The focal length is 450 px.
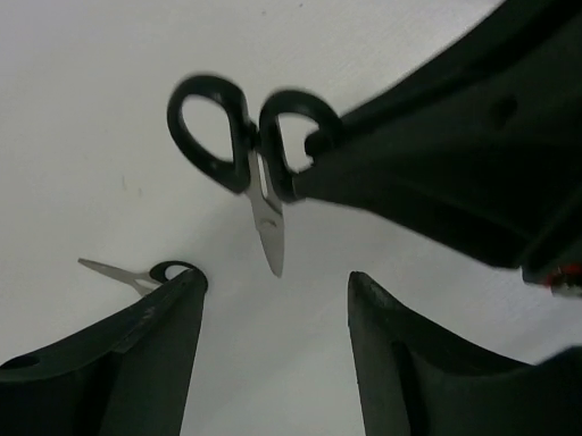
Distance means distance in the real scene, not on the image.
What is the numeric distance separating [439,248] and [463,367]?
1.010 feet

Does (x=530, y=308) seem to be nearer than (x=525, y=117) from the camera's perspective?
No

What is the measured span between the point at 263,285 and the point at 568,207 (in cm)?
28.7

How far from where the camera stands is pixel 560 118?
88mm

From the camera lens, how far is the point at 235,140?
0.147m

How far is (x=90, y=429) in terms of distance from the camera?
6.8 centimetres

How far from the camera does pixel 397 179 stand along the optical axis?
0.136 meters

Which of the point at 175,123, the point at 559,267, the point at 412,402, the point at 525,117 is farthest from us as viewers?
the point at 175,123

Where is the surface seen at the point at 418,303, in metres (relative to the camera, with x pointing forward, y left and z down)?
(0.366, -0.106, 0.071)

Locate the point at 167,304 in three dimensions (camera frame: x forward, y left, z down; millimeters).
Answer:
(110, 31, 22)

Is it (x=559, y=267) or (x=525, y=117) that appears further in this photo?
(x=559, y=267)

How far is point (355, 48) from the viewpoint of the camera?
13.93 inches

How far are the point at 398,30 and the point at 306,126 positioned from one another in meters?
0.103

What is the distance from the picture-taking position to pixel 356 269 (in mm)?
367

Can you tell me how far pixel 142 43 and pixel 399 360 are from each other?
14.18 inches

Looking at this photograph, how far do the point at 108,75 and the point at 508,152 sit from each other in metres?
0.345

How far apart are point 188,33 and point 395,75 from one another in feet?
0.557

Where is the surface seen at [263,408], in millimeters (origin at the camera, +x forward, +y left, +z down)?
(382, 24, 166)

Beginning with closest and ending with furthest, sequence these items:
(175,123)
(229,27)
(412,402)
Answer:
(412,402), (175,123), (229,27)

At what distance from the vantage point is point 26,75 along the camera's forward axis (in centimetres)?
37.4

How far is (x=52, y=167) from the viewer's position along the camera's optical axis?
37.9cm

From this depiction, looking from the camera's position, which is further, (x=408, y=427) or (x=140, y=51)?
(x=140, y=51)

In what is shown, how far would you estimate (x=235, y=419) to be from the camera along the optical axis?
384 millimetres
